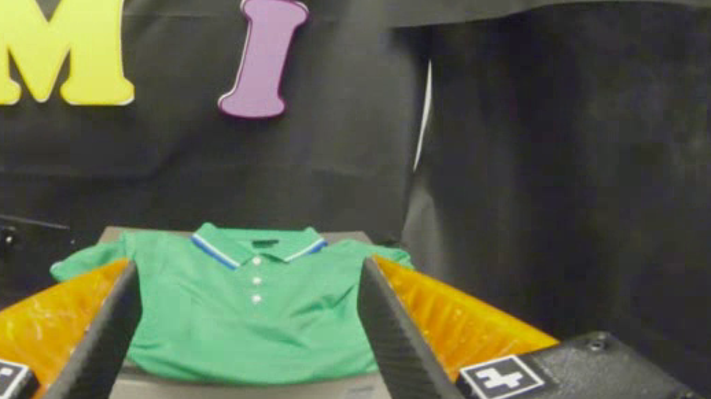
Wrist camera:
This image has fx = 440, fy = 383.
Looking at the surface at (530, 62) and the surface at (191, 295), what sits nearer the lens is the surface at (191, 295).
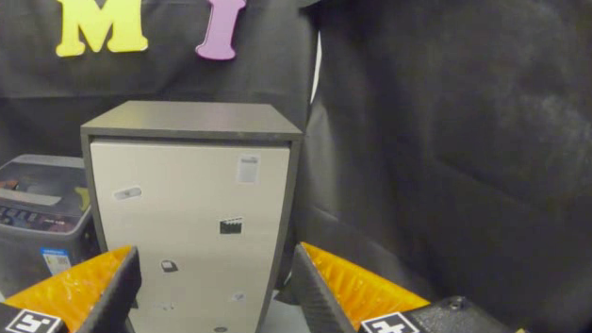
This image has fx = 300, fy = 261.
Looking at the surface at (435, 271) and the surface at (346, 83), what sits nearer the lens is the surface at (435, 271).
